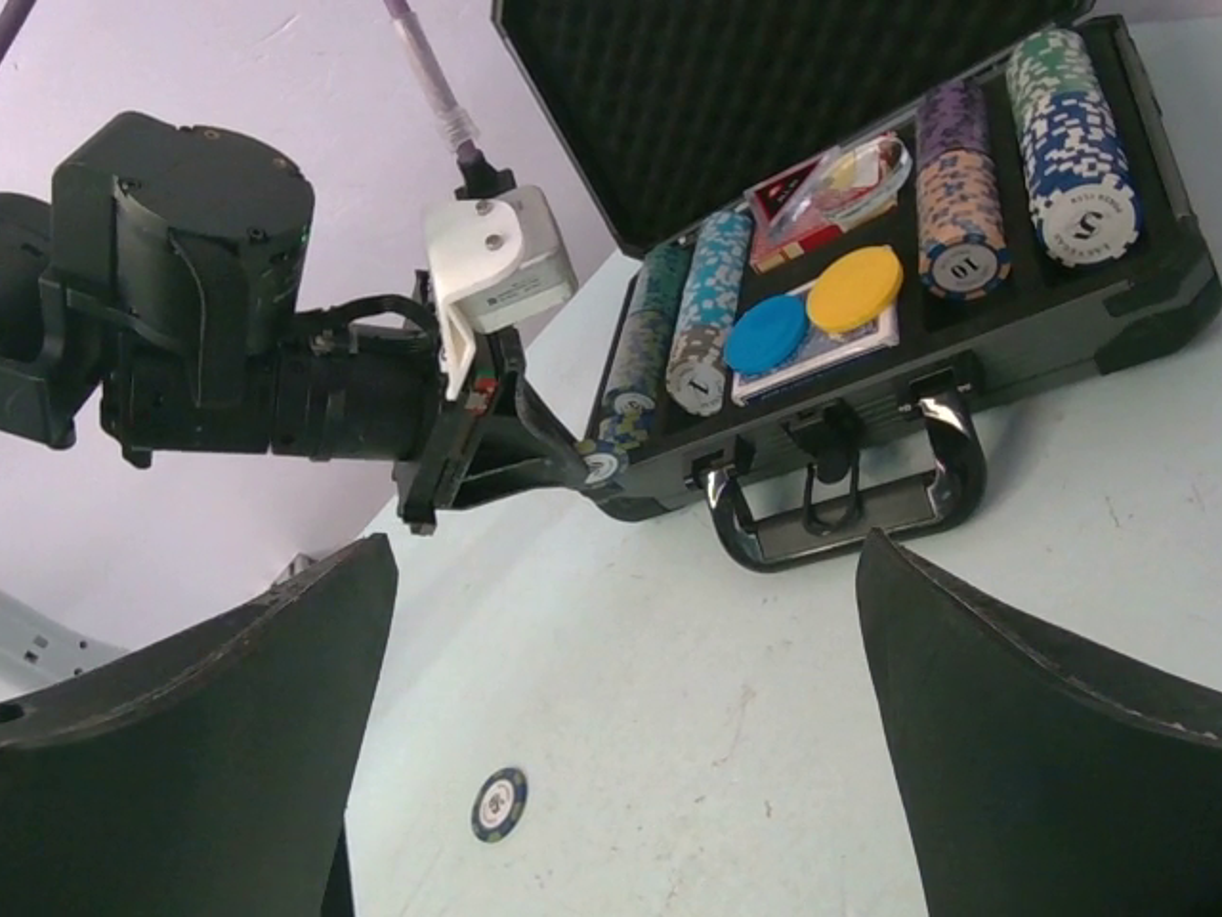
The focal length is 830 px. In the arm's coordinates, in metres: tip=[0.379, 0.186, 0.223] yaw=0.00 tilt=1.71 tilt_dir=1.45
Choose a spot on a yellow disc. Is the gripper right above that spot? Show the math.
Yellow disc: at (858, 287)
Spot straight below the gripper: (1047, 907)
Offset right in the image ≈ 0.033 m (as if seen from straight overhead; perspective puts the point's pixel left of the landing spot)
Offset up in the image ≈ 0.257 m
Image right, in the arm's axes = (cos(yaw), sin(yaw)) = (cos(0.00), sin(0.00)) = (1.000, 0.000)
Image up, in the arm's axes = (-sin(yaw), cos(yaw)) = (0.000, 1.000)
Move = offset right × image right + offset up × image up = 0.033 × (1.000, 0.000) + 0.257 × (0.000, 1.000) = (0.033, 0.257) m
Goal = tip + move = (0.379, 0.186) + (0.033, 0.257) = (0.412, 0.443) m
Distance to move = √(0.033² + 0.257²) = 0.259 m
Lined up (within 0.02 m)? 0.259 ≥ 0.02, so no
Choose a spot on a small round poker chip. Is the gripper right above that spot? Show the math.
Small round poker chip: at (497, 807)
Spot straight below the gripper: (1047, 907)
Offset right in the image ≈ -0.263 m
Offset up in the image ≈ 0.116 m
Image right, in the arm's axes = (cos(yaw), sin(yaw)) = (cos(0.00), sin(0.00)) = (1.000, 0.000)
Image up, in the arm's axes = (-sin(yaw), cos(yaw)) = (0.000, 1.000)
Move = offset right × image right + offset up × image up = -0.263 × (1.000, 0.000) + 0.116 × (0.000, 1.000) = (-0.263, 0.116) m
Goal = tip + move = (0.379, 0.186) + (-0.263, 0.116) = (0.116, 0.302) m
Distance to move = √((-0.263)² + 0.116²) = 0.287 m
Lined up (within 0.02 m)? 0.287 ≥ 0.02, so no
